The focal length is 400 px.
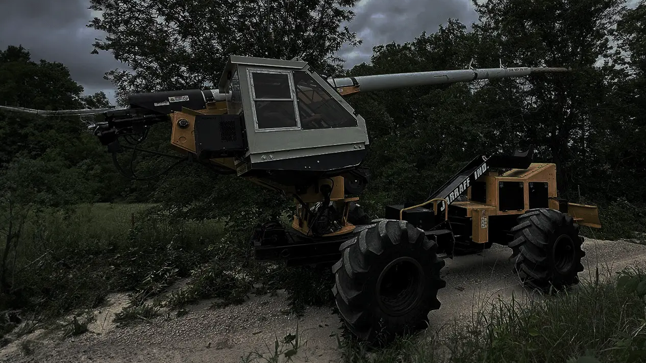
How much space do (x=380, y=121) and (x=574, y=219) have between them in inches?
204

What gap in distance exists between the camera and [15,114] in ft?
24.7

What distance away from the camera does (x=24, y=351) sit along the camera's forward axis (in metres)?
4.02

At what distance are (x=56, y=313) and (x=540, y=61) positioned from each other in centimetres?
1343

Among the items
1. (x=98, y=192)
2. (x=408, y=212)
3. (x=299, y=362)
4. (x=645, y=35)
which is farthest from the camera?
(x=645, y=35)

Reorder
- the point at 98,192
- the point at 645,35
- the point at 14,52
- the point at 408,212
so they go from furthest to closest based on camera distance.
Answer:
the point at 14,52
the point at 645,35
the point at 98,192
the point at 408,212

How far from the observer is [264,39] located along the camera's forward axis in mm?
8372

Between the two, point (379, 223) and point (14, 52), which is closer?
point (379, 223)

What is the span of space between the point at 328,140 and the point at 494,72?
4550 mm

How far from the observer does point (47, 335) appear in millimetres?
4418

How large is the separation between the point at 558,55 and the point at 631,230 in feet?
19.1

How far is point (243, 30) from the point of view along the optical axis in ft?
26.9

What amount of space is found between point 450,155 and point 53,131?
35.2 ft

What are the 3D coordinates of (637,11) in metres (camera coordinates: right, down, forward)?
(9.38, -5.09, 12.91)

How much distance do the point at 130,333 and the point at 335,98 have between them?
11.9 ft

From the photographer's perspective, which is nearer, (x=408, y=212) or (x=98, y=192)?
(x=408, y=212)

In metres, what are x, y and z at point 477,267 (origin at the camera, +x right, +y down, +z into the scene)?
(2.51, 1.43, 6.69)

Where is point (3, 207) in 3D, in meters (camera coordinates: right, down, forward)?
(-5.01, 0.41, 5.83)

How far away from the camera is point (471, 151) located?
12801 mm

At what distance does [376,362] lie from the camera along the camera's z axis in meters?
3.27

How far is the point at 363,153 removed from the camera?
4.53 metres

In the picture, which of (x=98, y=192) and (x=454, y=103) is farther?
(x=454, y=103)

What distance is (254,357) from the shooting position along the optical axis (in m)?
3.82
